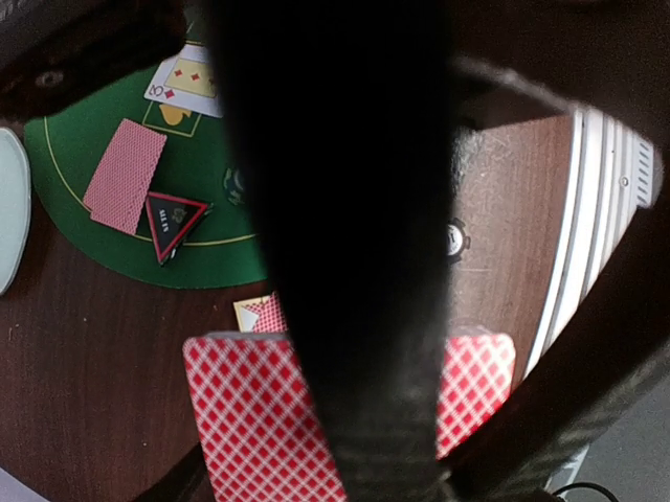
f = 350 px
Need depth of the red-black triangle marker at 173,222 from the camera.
Roughly 0.259 m
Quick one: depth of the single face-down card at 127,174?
Roughly 0.260 m
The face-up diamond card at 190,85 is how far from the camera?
Roughly 0.267 m
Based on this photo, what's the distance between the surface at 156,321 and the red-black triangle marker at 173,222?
Roughly 0.088 m
